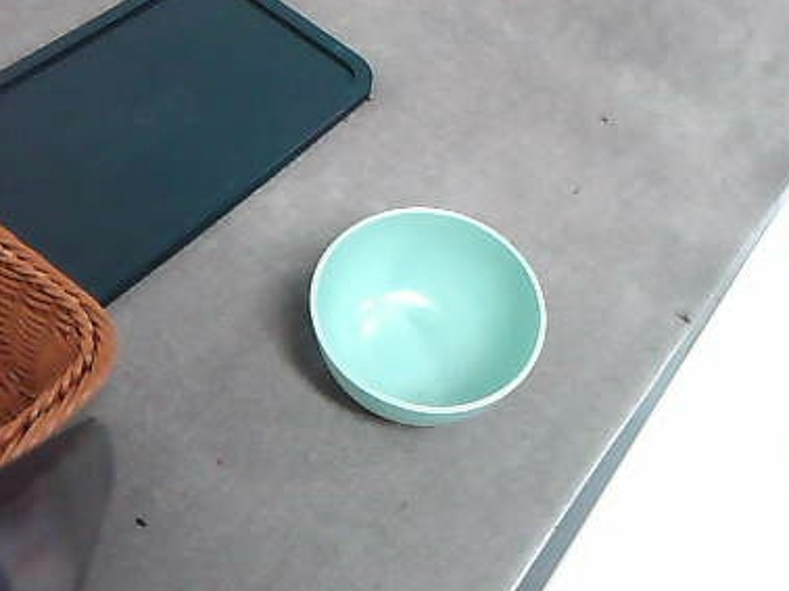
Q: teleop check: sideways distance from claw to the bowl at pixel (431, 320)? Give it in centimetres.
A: left: 2 cm
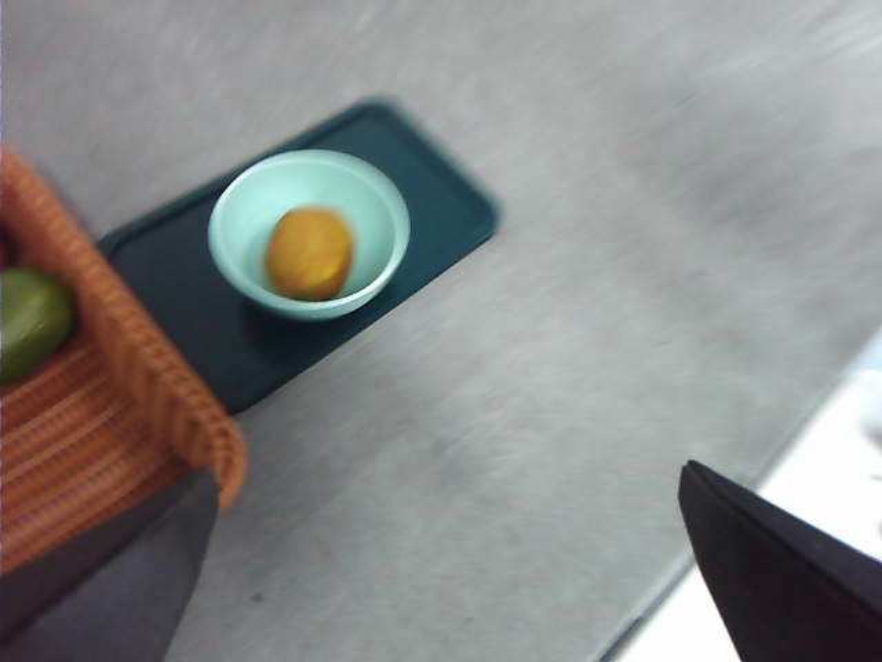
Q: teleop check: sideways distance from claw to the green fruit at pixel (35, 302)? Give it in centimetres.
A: left: 24 cm
